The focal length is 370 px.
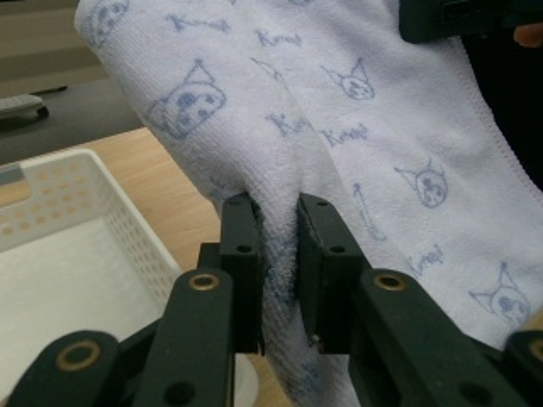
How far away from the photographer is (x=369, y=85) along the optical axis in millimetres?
179

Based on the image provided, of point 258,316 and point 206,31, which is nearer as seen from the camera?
point 258,316

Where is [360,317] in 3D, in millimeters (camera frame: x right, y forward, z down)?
(17, 73, 22)

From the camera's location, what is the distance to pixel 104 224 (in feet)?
1.248

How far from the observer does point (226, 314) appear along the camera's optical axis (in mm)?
61

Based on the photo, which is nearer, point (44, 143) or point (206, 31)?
point (206, 31)

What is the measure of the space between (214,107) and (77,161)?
30.4cm

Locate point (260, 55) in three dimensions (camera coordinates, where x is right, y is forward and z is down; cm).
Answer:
(-0.4, 13.4, -5.4)

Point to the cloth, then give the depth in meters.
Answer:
(352,128), 0.162 meters

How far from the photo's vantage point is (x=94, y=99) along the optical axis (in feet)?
6.217

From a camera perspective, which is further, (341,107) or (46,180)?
(46,180)

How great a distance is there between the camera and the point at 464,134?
18.4 cm

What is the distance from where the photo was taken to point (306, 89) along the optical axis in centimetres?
16.3

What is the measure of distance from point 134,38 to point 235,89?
44mm

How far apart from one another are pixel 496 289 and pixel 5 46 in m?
1.454

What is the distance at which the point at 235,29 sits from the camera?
0.138m

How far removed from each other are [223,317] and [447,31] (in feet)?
0.596

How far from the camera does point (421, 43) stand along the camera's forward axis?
7.47 inches
